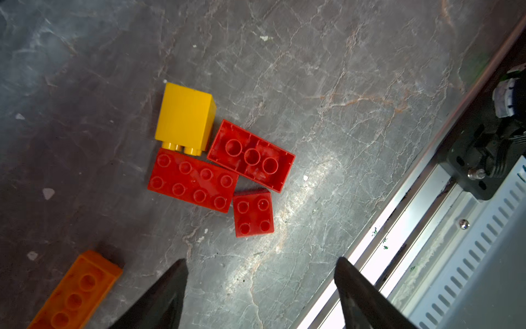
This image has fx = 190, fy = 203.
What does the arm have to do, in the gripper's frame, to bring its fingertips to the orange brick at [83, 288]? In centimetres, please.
left 13.5 cm; down 5.6 cm; forward 2.6 cm
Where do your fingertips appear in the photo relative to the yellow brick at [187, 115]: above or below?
below
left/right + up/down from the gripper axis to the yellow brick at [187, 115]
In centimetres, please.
left 5.1 cm; up 5.7 cm
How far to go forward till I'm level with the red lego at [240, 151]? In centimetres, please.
7.4 cm
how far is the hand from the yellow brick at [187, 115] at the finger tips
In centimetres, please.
10.4 cm
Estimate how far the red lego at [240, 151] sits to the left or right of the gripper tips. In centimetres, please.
left 1.5 cm
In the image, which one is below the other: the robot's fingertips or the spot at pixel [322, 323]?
the spot at pixel [322, 323]
